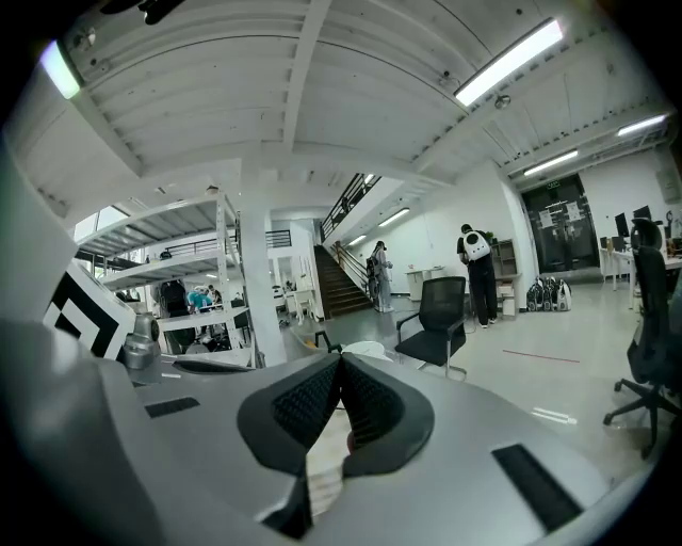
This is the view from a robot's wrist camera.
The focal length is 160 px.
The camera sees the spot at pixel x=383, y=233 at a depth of 5.166 m.
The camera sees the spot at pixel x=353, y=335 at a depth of 2.543 m.
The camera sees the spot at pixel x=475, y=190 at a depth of 2.404 m.
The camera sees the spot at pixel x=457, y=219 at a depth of 2.896 m.
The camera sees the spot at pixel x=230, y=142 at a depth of 1.339 m.
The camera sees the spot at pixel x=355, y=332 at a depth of 2.663 m.
